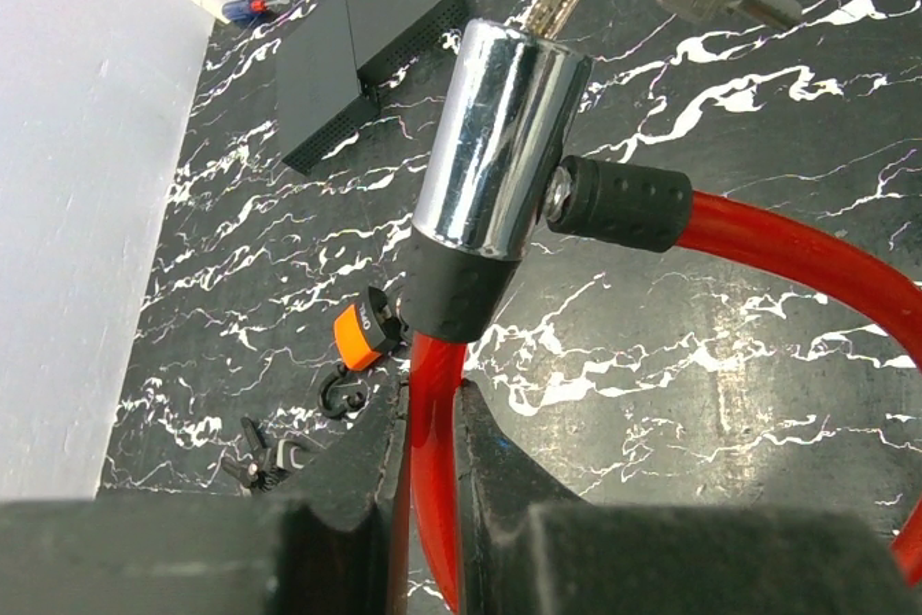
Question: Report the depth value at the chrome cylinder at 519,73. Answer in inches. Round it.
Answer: 4

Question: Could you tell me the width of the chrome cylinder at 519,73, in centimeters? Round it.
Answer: 2

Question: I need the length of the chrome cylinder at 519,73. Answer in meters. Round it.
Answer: 0.04

